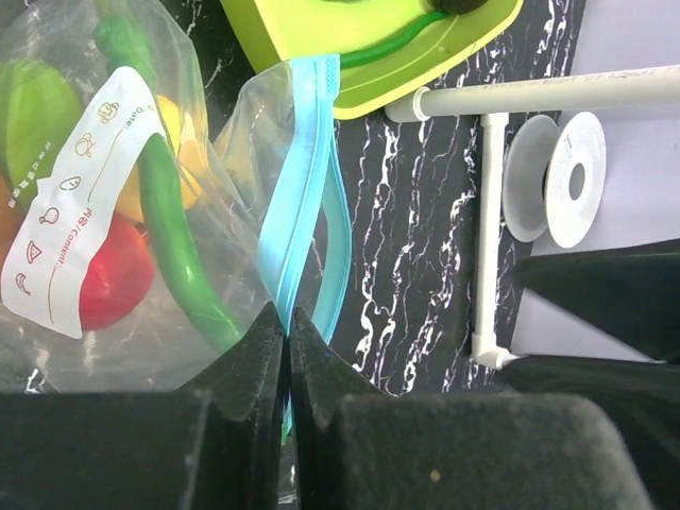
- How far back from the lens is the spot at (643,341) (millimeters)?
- About 207 mm.
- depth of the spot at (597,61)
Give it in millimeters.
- About 810 mm.
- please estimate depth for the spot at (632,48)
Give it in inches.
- About 30.7 in.
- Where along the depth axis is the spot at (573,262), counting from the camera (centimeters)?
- About 19.6 cm.
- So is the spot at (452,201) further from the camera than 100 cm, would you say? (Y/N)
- N.
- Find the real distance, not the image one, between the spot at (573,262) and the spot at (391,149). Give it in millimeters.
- About 355 mm.
